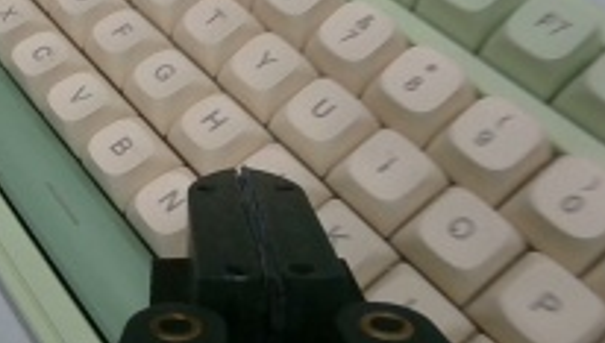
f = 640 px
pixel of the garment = no garment visible
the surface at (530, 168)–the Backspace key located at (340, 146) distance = not in frame
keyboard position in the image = (268, 51)
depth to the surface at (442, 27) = 15.5 cm
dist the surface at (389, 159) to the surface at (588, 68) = 4.3 cm
